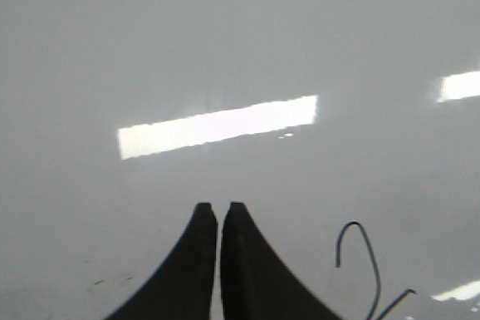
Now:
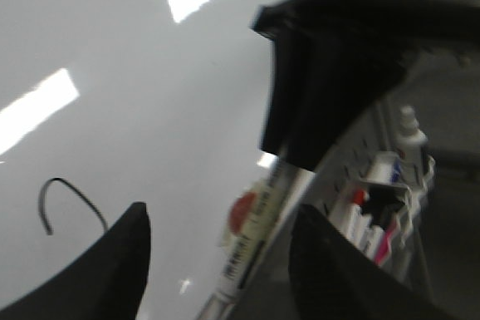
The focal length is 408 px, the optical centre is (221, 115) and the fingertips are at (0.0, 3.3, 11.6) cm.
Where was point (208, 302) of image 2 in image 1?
out of view
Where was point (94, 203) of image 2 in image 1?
[376, 264]
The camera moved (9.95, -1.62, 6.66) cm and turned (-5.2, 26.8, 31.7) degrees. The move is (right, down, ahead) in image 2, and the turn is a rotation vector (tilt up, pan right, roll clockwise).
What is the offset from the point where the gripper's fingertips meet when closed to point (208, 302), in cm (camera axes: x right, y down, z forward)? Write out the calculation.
Match in image 1: out of view, so can't triangulate
Depth by eye: about 29.4 cm
Right of the camera: about -0.9 cm
Down from the camera: about 13.3 cm
From the fingertips = (right, down, depth) - fingertips = (-0.9, 13.3, 29.4) - (0.0, 3.3, 11.6) = (-0.9, 10.0, 17.8) cm
Between the fingers? no
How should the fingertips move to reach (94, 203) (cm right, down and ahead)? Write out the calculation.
Match in image 1: (376, 264)
Lens distortion: small
With the camera's turn undone = (376, 264) rotated by (5.2, -26.8, -31.7) degrees = (225, 170)
Disparity in x = 225 - 94 = 131 px
Pixels from centre = 225 - 221 = 4 px
Depth = (focal length * move right - pixels from centre * move ahead) / disparity = (408 * 9.95 - 4 * 6.66) / 131 = (4059.6 - 26.64) / 131 = 4032.96 / 131 = 30.8 cm
Right of the camera = (x - centre x) * depth / focal length = (94 - 221) * 30.8 / 408 = -9.6 cm
Down from the camera = (y - centre y) * depth / focal length = (203 - 115) * 30.8 / 408 = 6.6 cm
From the fingertips = (right, down, depth) - fingertips = (-9.6, 6.6, 30.8) - (0.0, 3.3, 11.6) = (-9.6, 3.3, 19.2) cm
Between the fingers? no
